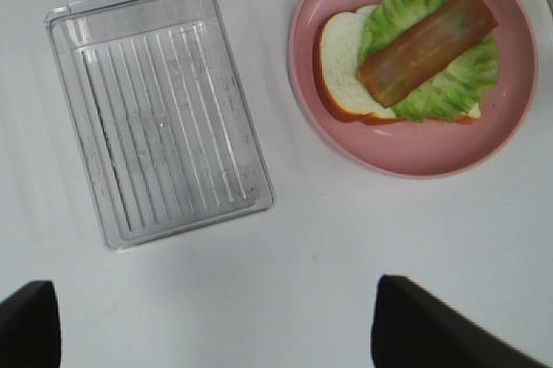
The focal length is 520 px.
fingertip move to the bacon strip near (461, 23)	right 0.207 m, then up 0.039 m, then forward 0.343 m
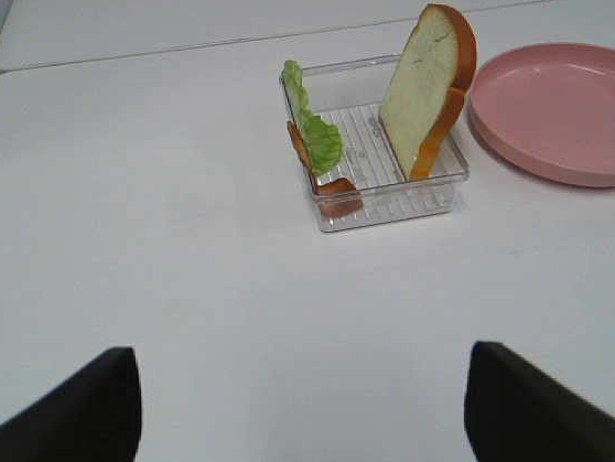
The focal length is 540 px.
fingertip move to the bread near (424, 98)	right 0.113 m, then up 0.018 m, then forward 0.385 m
